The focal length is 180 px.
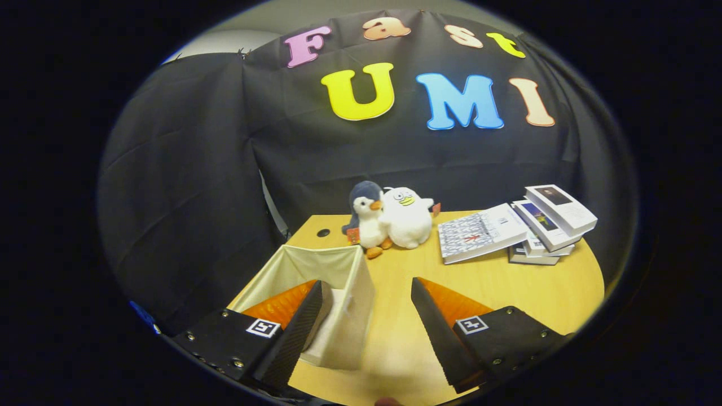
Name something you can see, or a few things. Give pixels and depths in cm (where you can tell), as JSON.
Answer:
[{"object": "white bird", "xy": [407, 217], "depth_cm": 49.9}, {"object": "round wooden table", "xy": [507, 287], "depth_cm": 30.0}, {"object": "grey penguin", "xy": [365, 217], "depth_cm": 51.6}, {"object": "patterned book", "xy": [479, 232], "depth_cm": 43.7}, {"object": "cream fabric storage box", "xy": [344, 282]}]

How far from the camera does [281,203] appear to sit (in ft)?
3.318

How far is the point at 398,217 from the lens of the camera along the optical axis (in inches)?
19.84

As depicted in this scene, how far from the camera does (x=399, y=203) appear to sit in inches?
20.34

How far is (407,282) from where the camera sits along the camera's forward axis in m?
0.423

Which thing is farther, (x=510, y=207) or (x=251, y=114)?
(x=251, y=114)

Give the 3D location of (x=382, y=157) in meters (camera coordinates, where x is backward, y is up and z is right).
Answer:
(-0.764, 0.262, 0.073)

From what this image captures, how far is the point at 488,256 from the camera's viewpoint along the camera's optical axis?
0.409 metres

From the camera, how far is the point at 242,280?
0.732 metres

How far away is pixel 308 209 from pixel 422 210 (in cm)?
66.5

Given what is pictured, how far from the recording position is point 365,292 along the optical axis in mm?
327

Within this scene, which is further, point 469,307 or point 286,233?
point 286,233

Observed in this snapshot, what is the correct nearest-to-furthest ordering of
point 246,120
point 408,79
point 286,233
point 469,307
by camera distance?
point 469,307 → point 408,79 → point 246,120 → point 286,233

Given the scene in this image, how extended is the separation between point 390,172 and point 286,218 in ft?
2.299

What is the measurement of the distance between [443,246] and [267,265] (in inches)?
17.23

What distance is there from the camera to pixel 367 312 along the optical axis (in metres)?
0.333

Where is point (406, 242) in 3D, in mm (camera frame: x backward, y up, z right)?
(-524, -109, 121)

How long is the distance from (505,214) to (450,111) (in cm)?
50.2
